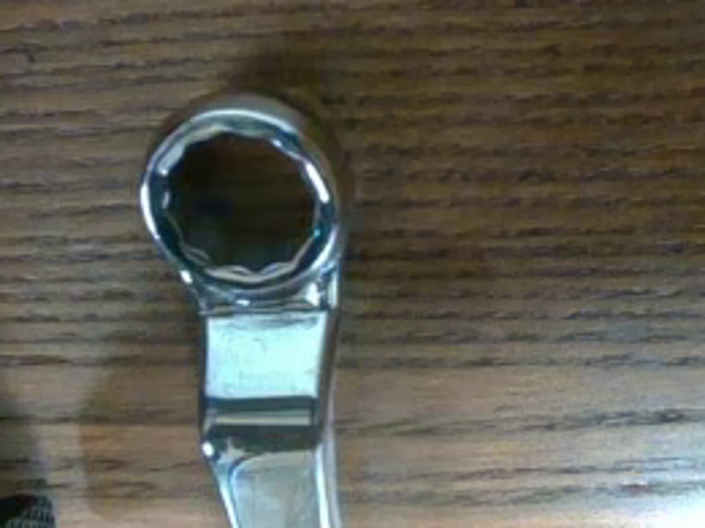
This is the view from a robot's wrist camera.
Input: In this picture, how far from the camera is the spot at pixel (310, 82)? (Unit: millimetres) Answer in a sentence.
Output: It's about 86 millimetres away.
Input: how far away is the spot at pixel (652, 85) from the camera in this shot
(Unit: millimetres) Answer in a sentence.
Output: Its depth is about 81 millimetres.
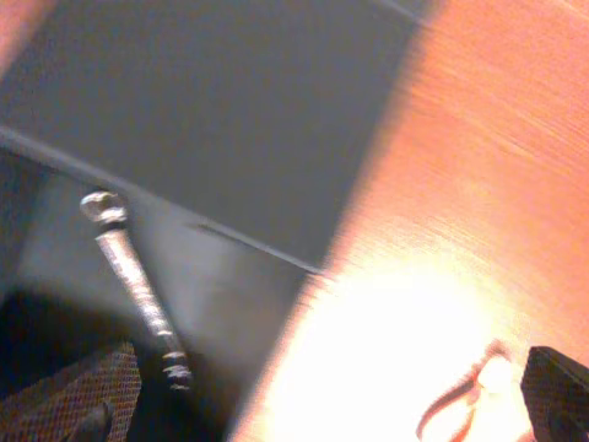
Input: In this picture, how far from the camera is the spot at pixel (383, 214)? (Unit: millimetres) Answer in a sentence.
Output: It's about 298 millimetres away.
Input: how far away is the spot at pixel (27, 129) from the camera in this shot
(Unit: millimetres) Answer in a sentence.
Output: Its depth is about 214 millimetres.
